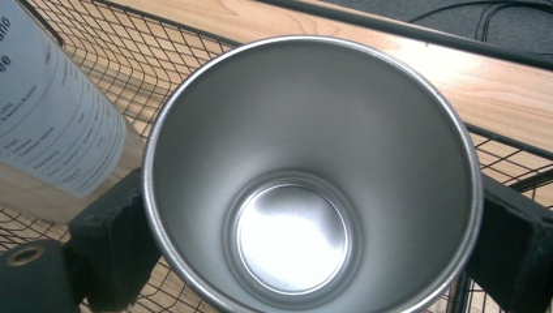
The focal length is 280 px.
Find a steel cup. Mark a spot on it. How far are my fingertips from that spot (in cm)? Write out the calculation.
Where the fingertips would meet: pixel (298, 172), depth ≈ 11.2 cm
Steel cup: pixel (307, 131), depth ≈ 10.1 cm
Forward = object depth − fingertip depth = 10.1 − 11.2 = -1.1 cm
Right of the fingertips ≈ 0.2 cm
Down from the fingertips ≈ -1.5 cm
Straight-line distance = √(forward² + right² + down²) = √((-1.1)² + 0.2² + (-1.5)²) = 1.9 cm
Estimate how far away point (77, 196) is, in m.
0.164
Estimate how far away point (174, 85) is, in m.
0.239
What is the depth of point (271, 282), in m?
0.101
